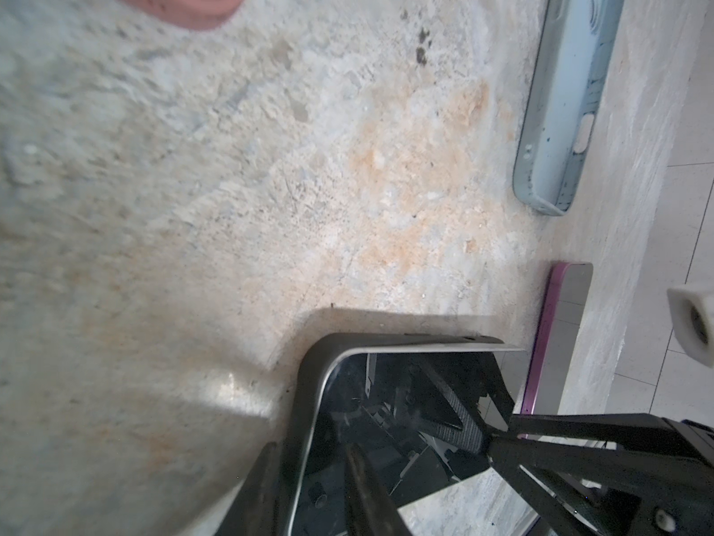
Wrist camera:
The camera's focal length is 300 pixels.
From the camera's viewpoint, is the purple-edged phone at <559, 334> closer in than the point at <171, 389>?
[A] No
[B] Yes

A

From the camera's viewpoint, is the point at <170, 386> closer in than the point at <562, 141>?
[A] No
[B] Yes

B

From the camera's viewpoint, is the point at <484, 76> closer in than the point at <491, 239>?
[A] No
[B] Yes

B

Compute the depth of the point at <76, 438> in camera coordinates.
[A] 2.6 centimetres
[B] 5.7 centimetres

B

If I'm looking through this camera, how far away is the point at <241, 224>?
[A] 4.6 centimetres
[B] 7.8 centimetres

B

